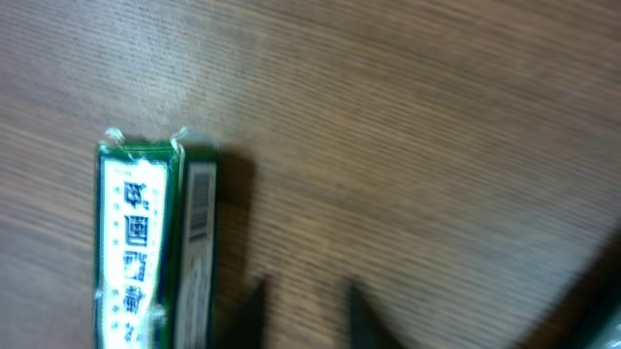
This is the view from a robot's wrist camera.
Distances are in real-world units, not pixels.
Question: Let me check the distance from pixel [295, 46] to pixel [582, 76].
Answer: 10.4cm

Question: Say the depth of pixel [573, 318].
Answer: 11.8cm

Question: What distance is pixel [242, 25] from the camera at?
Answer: 11.9cm

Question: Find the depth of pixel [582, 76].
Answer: 11.2cm

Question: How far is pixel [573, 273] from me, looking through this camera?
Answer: 11.7cm

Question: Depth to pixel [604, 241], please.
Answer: 11.5cm

